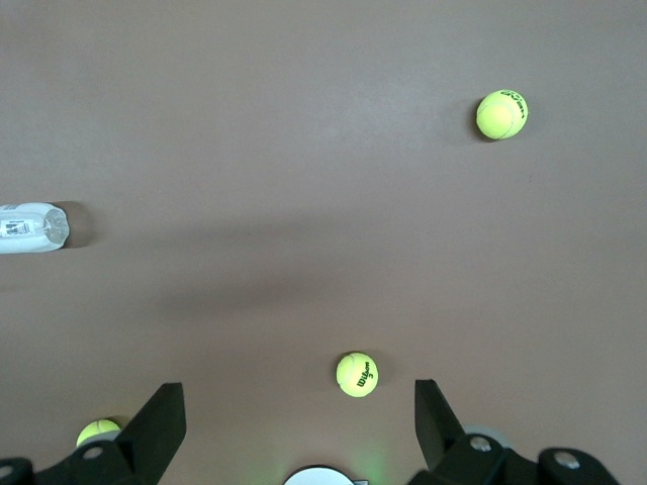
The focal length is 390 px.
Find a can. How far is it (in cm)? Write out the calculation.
Location: (30, 228)
Opposite edges: (33, 203), (35, 252)
Apparent size = √((35 − 33)² + (252 − 203)²) = 49 px
Real size ≈ 7.2 cm
Distance from the camera = focal length × real size ÷ apparent size = 390 × 7.2 ÷ 49 = 57.3 cm
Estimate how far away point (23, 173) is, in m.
0.609
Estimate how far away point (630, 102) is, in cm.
57.6
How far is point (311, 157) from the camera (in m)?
0.599
